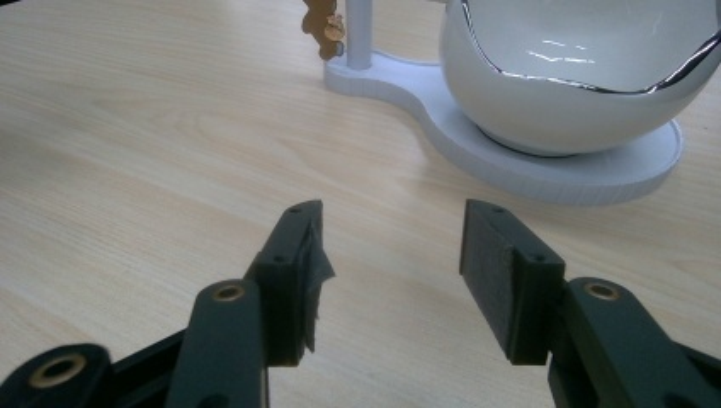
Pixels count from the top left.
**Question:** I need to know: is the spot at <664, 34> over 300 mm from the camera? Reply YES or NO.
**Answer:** NO

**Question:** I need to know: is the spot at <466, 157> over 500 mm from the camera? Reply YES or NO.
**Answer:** NO

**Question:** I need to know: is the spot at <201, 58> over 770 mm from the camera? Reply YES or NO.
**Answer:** NO

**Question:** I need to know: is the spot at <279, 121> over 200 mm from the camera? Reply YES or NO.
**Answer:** YES

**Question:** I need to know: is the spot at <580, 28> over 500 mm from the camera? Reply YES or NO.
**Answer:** NO

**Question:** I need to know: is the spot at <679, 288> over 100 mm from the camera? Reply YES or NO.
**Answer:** YES

